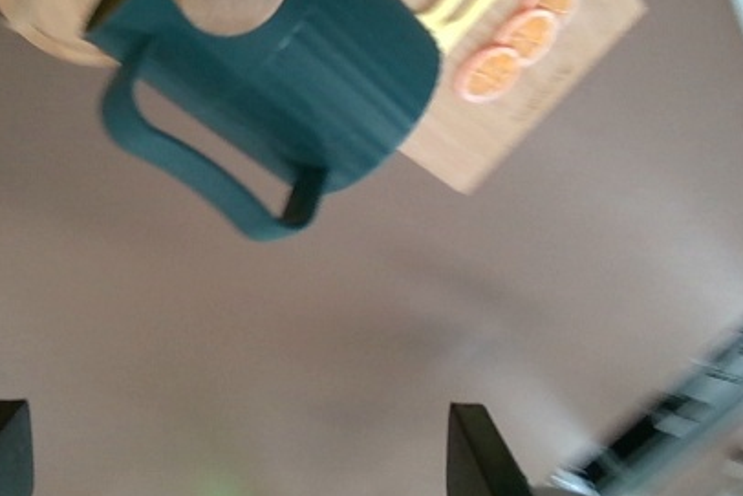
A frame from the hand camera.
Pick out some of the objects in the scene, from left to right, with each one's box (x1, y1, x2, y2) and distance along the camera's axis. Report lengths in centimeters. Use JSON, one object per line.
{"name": "orange slice", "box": [454, 44, 523, 102], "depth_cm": 60.5}
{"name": "orange slice", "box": [494, 9, 560, 66], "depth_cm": 59.6}

